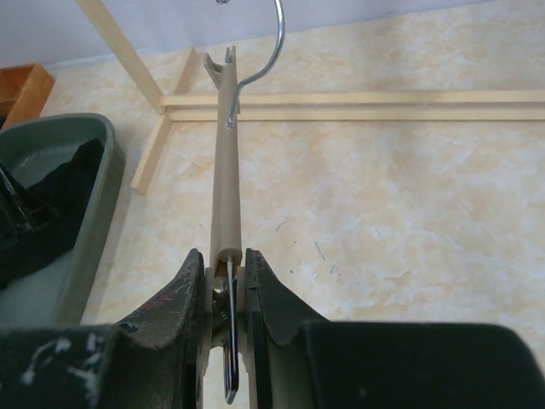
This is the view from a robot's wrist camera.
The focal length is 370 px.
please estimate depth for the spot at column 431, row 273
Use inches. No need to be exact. 15 inches
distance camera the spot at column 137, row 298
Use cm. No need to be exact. 44 centimeters
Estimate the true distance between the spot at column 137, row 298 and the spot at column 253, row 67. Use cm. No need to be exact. 38 centimeters
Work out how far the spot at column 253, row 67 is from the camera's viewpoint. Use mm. 577 millimeters
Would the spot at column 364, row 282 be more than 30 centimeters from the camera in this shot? Yes
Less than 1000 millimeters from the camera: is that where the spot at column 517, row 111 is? Yes
